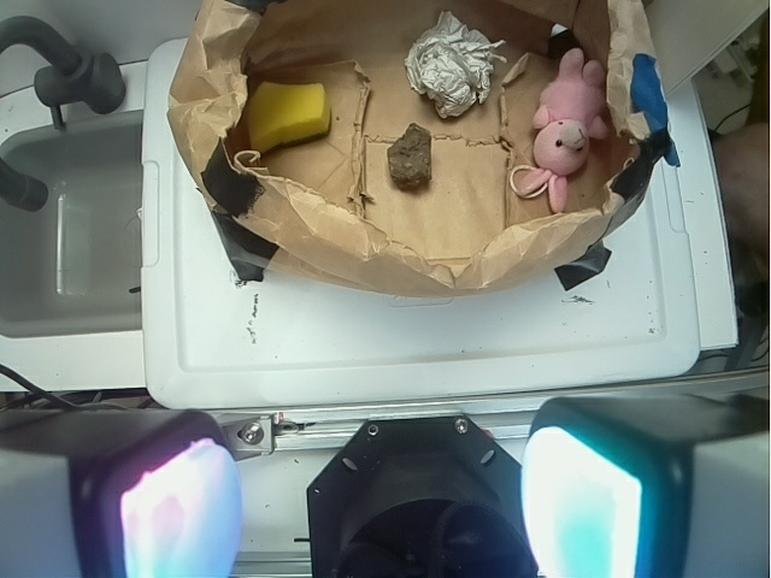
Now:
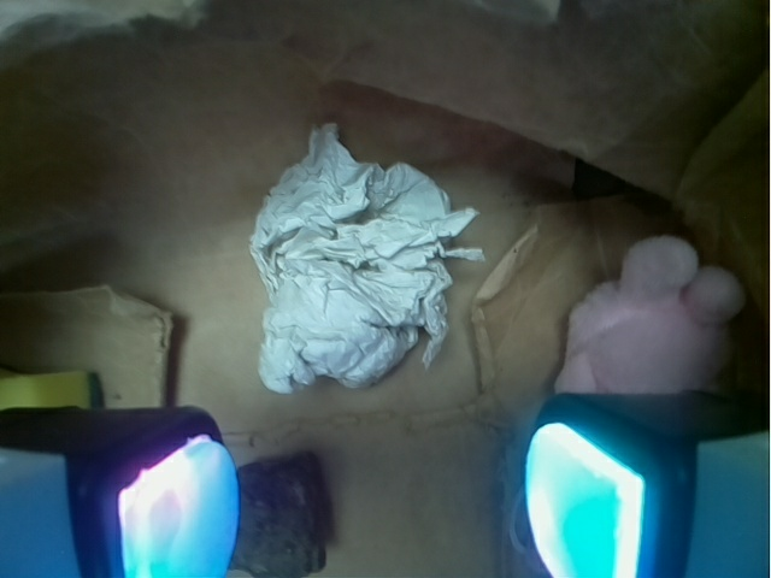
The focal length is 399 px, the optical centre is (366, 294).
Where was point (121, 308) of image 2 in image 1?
[346, 79]
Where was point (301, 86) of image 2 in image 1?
out of view
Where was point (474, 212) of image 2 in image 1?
[503, 41]
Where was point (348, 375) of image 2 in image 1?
[451, 94]
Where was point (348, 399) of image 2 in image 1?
[442, 127]
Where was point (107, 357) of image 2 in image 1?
[335, 101]
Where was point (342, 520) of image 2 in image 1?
[435, 179]
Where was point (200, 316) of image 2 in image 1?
[378, 91]
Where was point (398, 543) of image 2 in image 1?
[459, 192]
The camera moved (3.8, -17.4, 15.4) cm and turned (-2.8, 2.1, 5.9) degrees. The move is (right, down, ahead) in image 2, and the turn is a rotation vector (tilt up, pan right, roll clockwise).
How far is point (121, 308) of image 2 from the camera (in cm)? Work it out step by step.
Same point in image 1: (346, 79)
Lens distortion: too large to triangulate
Depth ≈ 12.5 cm
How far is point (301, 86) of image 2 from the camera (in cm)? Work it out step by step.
Same point in image 1: out of view, so can't triangulate
Depth ≈ 10.1 cm
